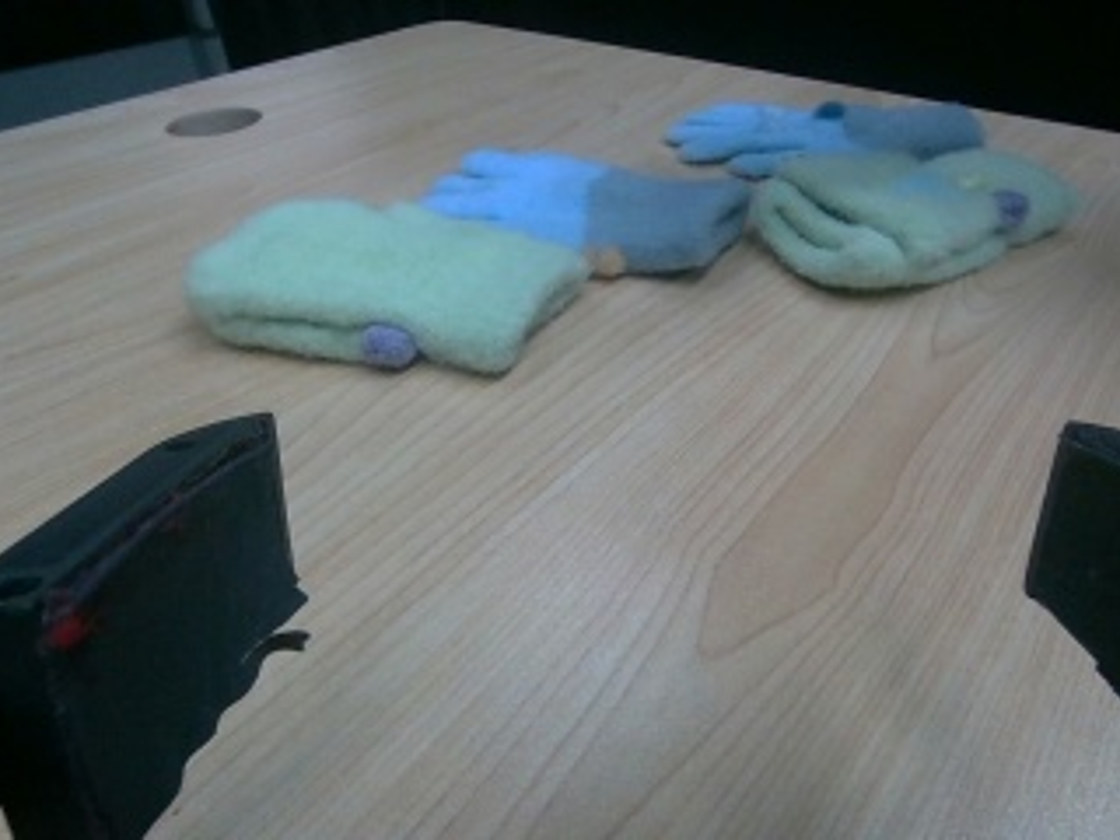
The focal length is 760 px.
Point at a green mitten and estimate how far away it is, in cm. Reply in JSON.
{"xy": [344, 281], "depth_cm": 22.6}
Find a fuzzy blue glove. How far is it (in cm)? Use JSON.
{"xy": [652, 225], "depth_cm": 26.3}
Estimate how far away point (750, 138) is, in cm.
34.4
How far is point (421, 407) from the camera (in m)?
0.21
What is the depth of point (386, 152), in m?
0.37
